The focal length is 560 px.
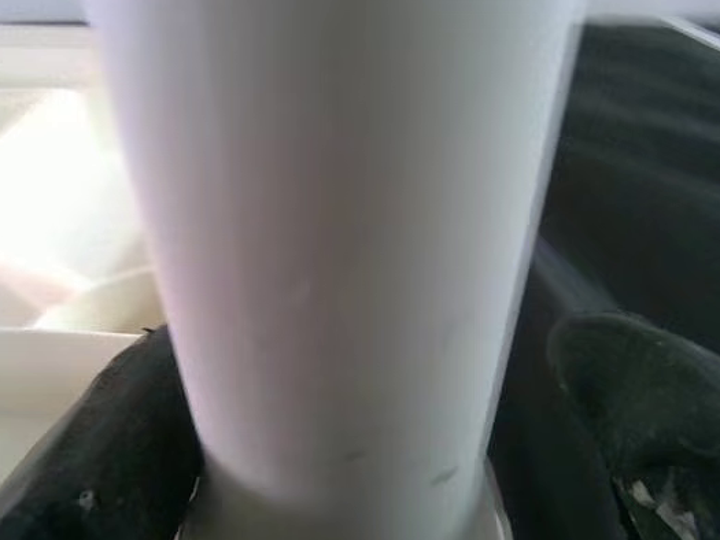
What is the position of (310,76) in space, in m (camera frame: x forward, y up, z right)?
(0.049, 0.017, -0.004)

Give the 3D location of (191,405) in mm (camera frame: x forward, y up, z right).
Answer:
(67, -17, -21)

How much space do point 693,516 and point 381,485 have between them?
3.5 centimetres

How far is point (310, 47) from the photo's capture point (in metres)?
0.047

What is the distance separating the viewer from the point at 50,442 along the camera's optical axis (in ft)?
0.200

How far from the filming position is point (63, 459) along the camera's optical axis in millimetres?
58

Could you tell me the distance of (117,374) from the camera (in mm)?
68

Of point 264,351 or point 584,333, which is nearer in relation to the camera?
point 264,351

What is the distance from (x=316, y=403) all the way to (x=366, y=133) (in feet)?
0.088

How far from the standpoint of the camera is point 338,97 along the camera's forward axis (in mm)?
49

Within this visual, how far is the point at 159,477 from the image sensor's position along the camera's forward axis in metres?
0.064

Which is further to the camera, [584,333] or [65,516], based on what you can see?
[584,333]

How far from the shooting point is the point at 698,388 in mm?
67

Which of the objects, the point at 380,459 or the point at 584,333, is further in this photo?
the point at 584,333

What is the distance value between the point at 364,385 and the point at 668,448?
0.040 m

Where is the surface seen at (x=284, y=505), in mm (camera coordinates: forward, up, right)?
(63, -27, -9)

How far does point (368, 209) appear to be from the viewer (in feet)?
0.172

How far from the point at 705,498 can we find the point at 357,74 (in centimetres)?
5.8

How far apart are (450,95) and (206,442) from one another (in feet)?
0.159

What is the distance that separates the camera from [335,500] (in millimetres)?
61
